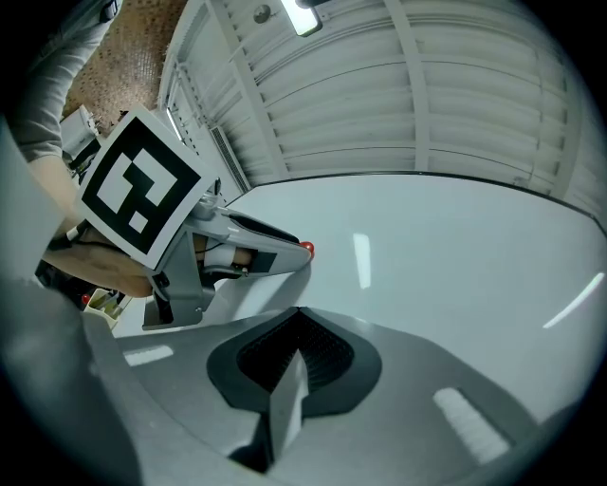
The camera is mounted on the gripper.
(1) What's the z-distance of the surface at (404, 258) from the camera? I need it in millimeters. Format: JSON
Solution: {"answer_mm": 132}
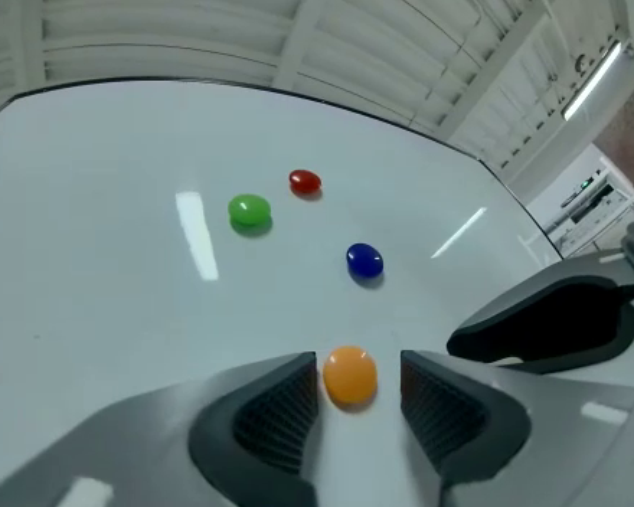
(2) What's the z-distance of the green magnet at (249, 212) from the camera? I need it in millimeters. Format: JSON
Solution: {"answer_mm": 141}
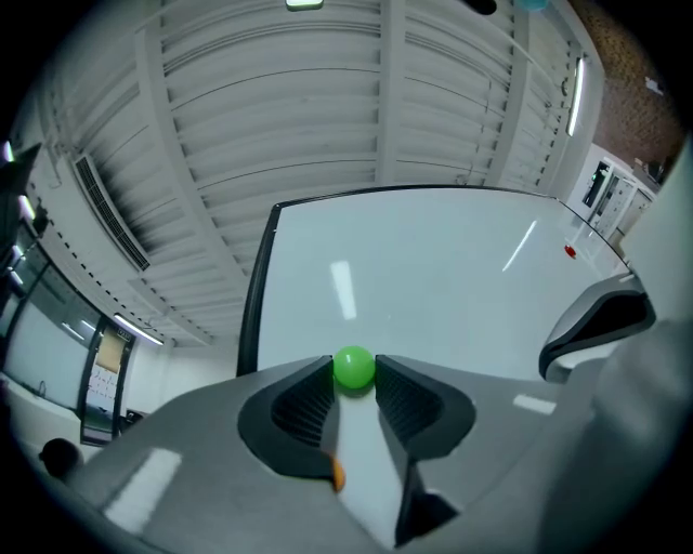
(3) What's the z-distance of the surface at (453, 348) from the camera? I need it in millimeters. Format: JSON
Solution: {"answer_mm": 111}
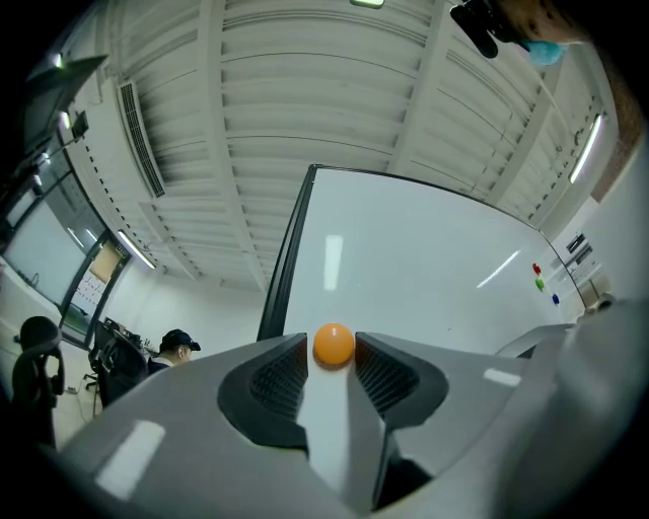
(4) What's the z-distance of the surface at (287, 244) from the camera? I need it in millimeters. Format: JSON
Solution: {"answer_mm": 160}
